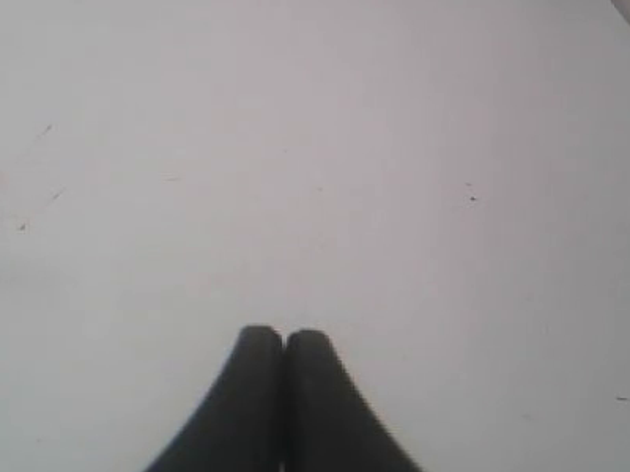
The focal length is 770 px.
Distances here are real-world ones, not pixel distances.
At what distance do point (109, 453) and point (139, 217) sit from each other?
106mm

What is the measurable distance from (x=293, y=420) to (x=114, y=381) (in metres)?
0.164

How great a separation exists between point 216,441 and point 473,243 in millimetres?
238

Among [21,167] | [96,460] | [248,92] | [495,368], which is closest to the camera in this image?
[96,460]

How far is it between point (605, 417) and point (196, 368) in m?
0.129

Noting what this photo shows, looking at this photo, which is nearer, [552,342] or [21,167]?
[552,342]

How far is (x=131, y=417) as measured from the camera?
0.235 m

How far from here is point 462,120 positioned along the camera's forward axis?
1.238ft

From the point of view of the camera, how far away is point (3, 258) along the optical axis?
283 mm

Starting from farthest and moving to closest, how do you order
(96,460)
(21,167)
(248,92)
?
1. (248,92)
2. (21,167)
3. (96,460)

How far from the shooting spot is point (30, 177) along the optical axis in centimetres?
32.0

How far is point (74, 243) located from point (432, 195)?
14.7 centimetres

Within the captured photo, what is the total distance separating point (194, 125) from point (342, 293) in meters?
0.124

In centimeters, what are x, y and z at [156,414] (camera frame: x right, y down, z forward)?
(-4.8, 5.3, 23.7)

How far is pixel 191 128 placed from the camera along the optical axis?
35.6 centimetres

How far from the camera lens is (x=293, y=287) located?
282 mm

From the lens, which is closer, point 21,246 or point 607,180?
point 21,246

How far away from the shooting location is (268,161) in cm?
34.1

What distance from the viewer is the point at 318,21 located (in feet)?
1.480

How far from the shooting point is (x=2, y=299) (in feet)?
0.878

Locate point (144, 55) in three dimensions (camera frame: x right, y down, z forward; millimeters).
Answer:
(-91, -96, 406)

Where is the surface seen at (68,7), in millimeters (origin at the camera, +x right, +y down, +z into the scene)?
(-145, -134, 444)

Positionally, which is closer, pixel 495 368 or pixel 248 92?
pixel 495 368
